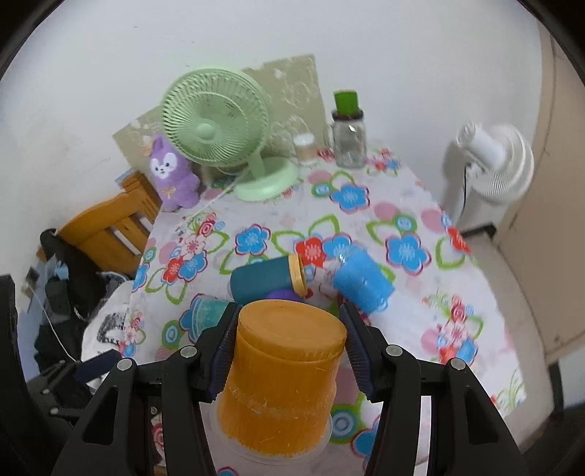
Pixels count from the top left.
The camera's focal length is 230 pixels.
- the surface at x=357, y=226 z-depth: 40.2cm
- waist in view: no
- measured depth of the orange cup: 8.0cm
